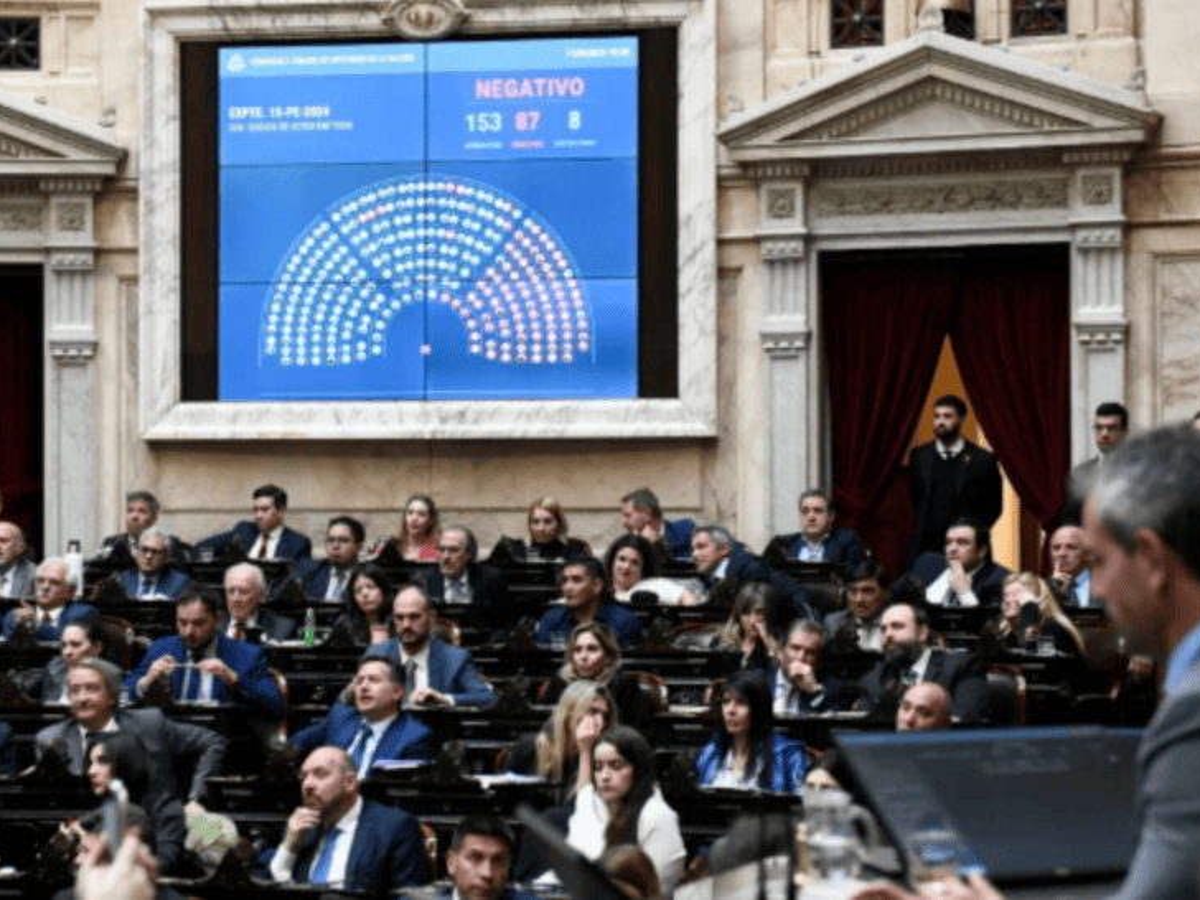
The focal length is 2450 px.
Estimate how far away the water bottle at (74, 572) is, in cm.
1325.8
